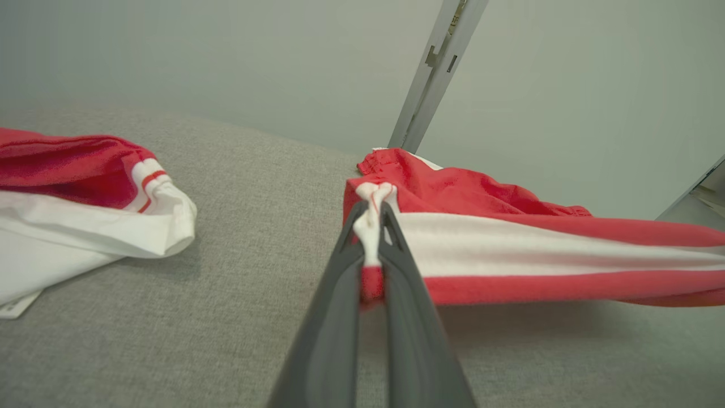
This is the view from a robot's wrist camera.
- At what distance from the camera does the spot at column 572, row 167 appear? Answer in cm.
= 73.7
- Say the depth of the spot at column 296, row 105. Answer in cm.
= 59.1
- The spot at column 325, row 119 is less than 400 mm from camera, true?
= No.
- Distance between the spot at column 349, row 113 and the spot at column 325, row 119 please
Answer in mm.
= 54
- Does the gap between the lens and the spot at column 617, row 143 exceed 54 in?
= No.
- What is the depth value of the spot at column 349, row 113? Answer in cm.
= 61.0
